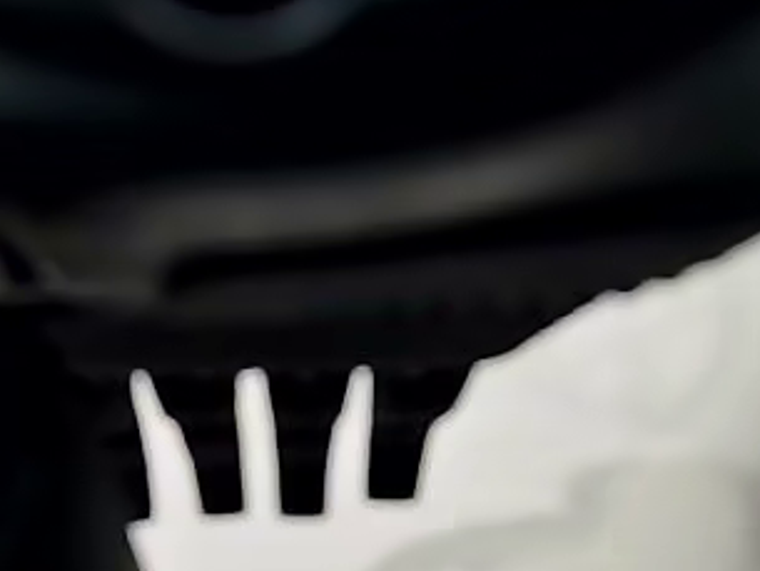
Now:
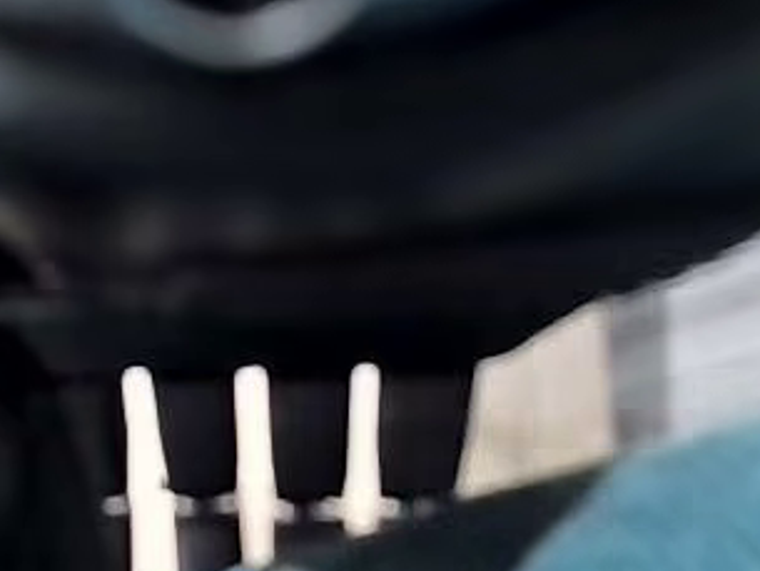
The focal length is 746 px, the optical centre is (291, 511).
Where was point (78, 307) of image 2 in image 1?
on the gripper
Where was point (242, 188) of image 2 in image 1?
on the gripper
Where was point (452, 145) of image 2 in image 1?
on the gripper
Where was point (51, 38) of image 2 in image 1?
on the gripper
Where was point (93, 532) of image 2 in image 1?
on the gripper
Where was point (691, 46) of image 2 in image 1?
on the gripper
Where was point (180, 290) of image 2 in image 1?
on the gripper
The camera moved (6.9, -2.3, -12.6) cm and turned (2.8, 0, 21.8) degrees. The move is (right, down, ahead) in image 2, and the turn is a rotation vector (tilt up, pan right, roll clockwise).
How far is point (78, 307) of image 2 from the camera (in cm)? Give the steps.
Match in image 1: it moves with the camera, so can't triangulate
Depth by eye ~ 6.6 cm
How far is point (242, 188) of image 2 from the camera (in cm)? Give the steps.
Match in image 1: it moves with the camera, so can't triangulate
Depth by eye ~ 5.0 cm
